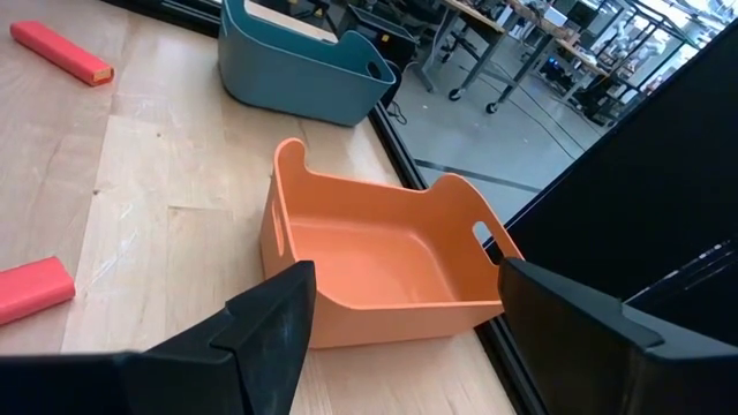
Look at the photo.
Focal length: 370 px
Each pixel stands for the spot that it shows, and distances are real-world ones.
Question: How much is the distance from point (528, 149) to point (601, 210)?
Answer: Around 8.9 feet.

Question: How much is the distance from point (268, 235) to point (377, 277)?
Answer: Around 0.4 feet.

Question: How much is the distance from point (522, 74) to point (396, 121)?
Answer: Around 6.4 feet.

